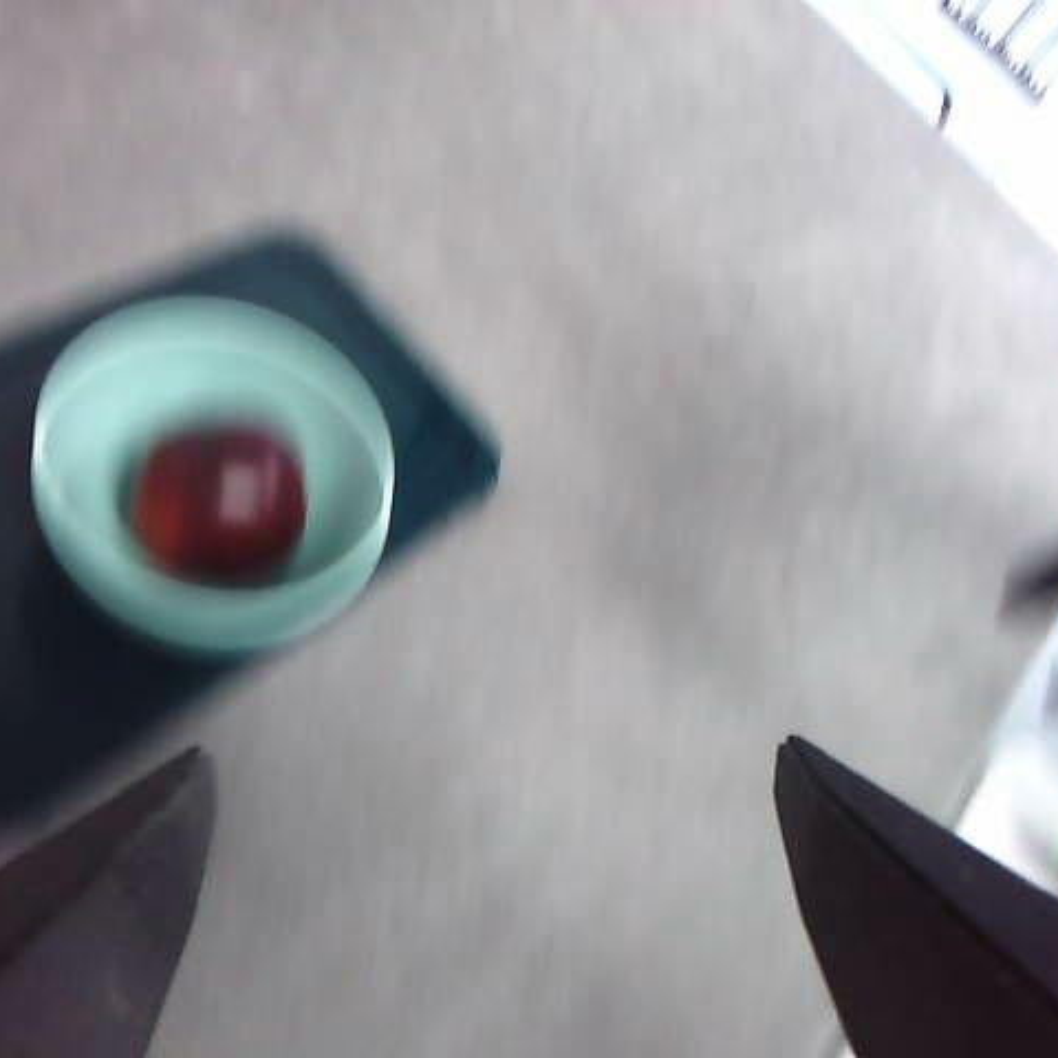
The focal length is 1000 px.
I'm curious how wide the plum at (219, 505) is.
6.1 cm

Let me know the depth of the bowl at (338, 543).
37.8 cm

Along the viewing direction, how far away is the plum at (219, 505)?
35.4 cm

